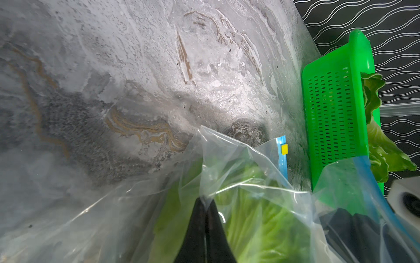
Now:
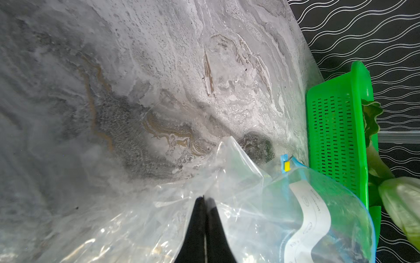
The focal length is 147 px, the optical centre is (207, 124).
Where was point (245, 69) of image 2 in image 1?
[229, 50]
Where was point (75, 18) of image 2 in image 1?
out of view
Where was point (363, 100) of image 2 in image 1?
[363, 73]
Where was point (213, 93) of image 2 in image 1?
[192, 79]
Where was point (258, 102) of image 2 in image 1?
[246, 85]
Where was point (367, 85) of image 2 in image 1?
[368, 57]
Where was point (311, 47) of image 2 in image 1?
[306, 21]
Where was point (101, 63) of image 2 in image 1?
[40, 55]
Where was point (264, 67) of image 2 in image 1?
[252, 46]
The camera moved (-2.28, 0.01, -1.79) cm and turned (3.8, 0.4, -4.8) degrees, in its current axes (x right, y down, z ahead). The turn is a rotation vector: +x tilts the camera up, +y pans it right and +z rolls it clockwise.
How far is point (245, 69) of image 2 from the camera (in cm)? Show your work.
In image 1: (229, 50)
Lens distortion: small, but non-square pixels can throw off triangulation
Estimated depth ≈ 22.9 cm
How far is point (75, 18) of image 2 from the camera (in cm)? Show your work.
In image 1: out of view, so can't triangulate
Estimated depth ≈ 10.9 cm
